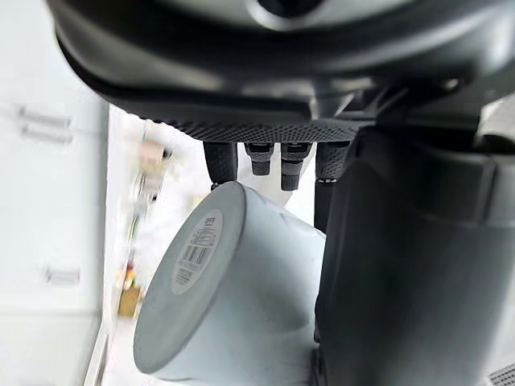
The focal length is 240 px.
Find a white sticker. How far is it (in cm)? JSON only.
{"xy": [199, 249], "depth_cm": 9.4}
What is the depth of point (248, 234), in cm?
7.8
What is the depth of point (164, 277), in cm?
10.5
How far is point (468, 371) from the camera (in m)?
0.051
